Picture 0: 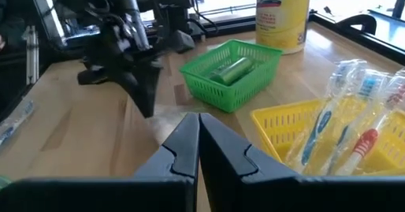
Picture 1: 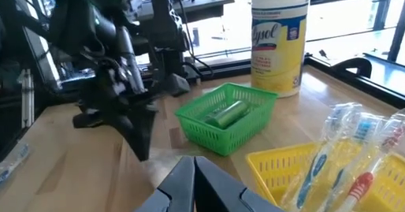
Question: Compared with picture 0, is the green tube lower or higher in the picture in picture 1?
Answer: lower

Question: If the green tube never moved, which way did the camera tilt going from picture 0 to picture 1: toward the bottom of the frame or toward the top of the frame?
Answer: toward the top of the frame

